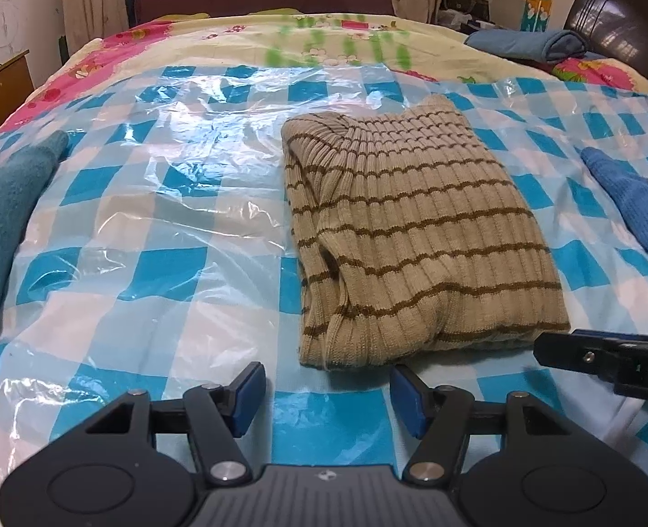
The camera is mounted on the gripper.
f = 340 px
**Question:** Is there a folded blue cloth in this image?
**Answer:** Yep.

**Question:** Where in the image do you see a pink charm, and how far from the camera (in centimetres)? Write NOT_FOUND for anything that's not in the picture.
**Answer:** NOT_FOUND

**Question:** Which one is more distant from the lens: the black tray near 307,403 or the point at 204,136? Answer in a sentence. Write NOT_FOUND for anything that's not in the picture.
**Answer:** NOT_FOUND

